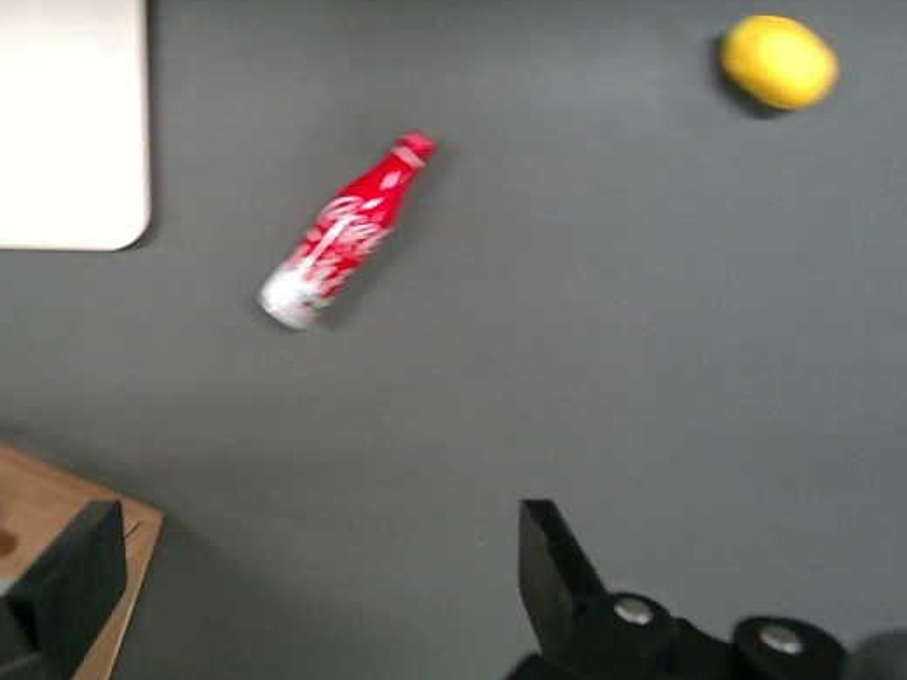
If this photo were mirrored side-to-side, on which side of centre would the yellow lemon be: left or right?
1. left
2. right
=> 1.
To get the yellow lemon centred in the shot as soon as possible, should the camera turn right or left?
1. right
2. left
=> 1.
